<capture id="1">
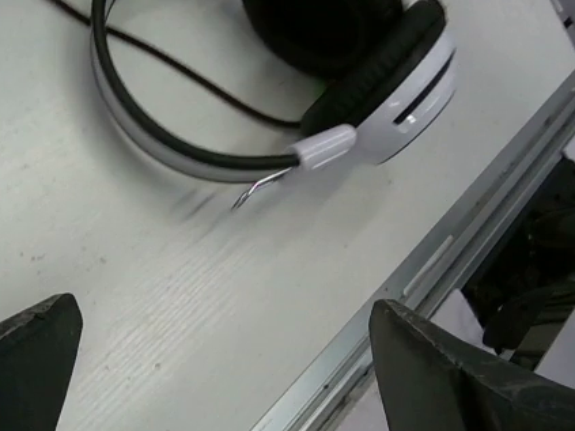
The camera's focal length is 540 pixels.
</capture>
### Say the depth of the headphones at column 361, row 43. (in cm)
32.3 cm

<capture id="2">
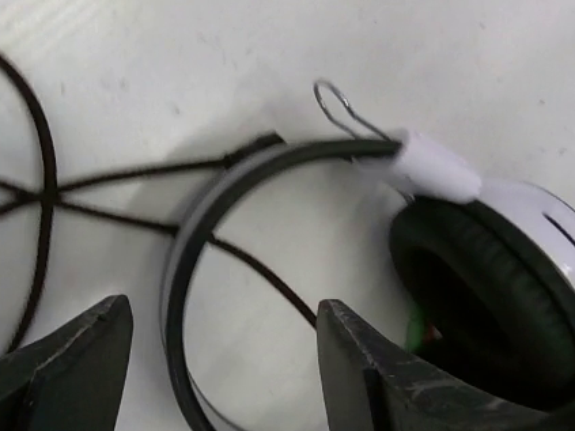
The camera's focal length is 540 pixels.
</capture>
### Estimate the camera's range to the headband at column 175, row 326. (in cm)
18.7 cm

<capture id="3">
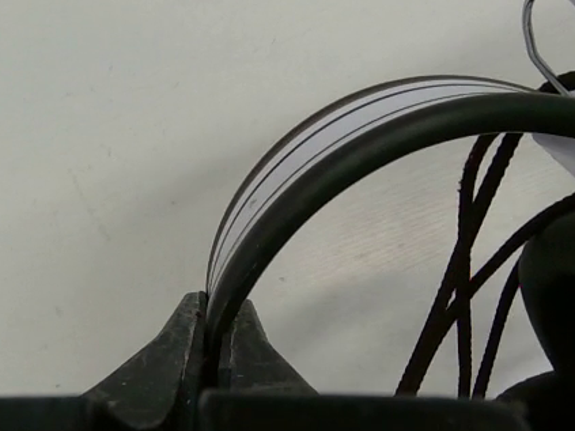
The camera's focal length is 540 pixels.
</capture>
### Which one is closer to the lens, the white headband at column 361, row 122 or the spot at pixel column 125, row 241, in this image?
The white headband at column 361, row 122

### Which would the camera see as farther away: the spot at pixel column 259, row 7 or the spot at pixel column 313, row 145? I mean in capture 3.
The spot at pixel column 259, row 7

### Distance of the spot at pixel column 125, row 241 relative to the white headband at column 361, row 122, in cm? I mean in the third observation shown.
29.9 cm

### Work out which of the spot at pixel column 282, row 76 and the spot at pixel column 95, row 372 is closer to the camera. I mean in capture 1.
The spot at pixel column 95, row 372

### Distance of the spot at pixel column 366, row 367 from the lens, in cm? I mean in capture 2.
9.1 cm

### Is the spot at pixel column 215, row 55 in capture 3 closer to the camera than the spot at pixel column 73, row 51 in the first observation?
Nope

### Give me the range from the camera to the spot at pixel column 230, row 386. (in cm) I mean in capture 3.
8.1 cm

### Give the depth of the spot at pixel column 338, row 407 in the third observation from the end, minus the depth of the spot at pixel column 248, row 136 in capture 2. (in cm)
12.3 cm

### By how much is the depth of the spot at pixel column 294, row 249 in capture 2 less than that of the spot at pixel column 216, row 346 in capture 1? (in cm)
6.3 cm

